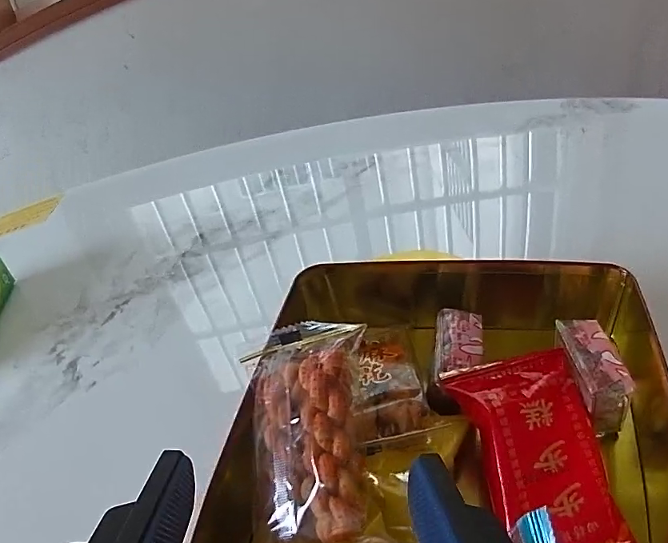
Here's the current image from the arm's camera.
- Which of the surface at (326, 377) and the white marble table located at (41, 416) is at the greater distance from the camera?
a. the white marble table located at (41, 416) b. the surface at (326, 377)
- a.
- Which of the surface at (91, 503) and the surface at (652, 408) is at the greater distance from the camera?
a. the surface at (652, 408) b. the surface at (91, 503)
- b.
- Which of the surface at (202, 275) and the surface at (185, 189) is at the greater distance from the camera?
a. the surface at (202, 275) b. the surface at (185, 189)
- b.
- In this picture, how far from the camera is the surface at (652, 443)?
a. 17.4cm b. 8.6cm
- a.
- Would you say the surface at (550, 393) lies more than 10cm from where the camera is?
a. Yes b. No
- a.
